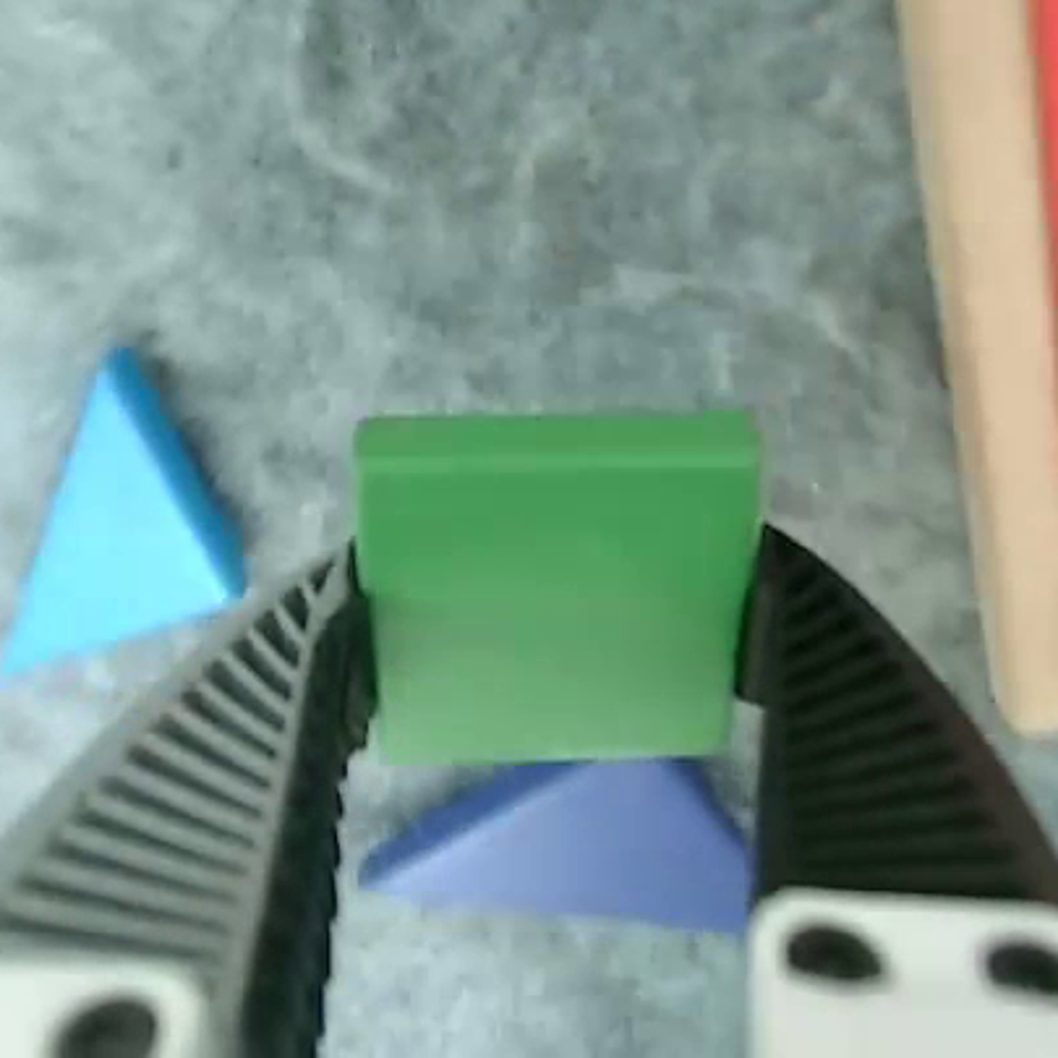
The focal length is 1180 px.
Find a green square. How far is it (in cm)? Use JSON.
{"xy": [555, 562], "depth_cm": 11.4}
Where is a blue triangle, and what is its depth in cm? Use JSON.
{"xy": [137, 555], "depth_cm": 14.0}
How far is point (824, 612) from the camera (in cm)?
11.0
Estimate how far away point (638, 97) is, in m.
0.125
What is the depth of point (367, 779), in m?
0.167
